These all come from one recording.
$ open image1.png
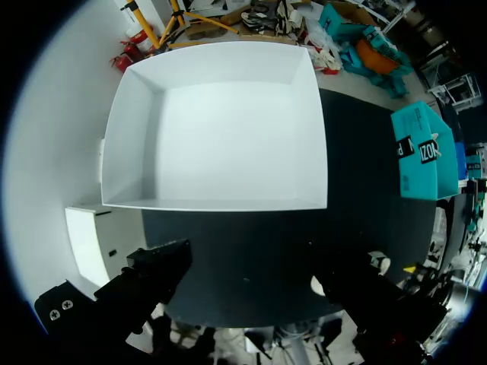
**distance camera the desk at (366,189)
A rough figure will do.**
Approximately 0.35 metres

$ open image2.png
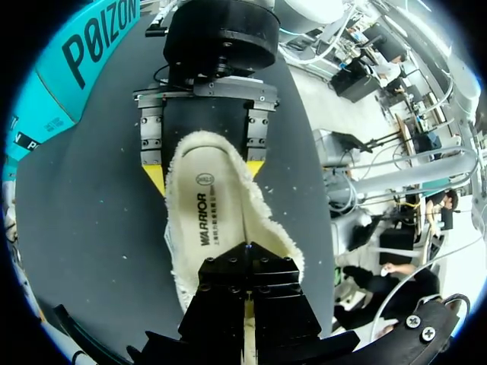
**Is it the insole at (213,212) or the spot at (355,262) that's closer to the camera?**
The insole at (213,212)

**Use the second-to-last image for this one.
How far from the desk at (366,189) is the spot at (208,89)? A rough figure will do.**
Approximately 0.49 metres

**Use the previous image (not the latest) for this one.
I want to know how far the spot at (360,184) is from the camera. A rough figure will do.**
Approximately 0.35 metres

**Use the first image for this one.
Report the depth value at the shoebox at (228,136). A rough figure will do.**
Approximately 0.34 metres

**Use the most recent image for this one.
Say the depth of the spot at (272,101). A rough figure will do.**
Approximately 0.13 metres

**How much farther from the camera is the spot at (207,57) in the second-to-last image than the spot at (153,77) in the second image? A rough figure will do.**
0.07 metres

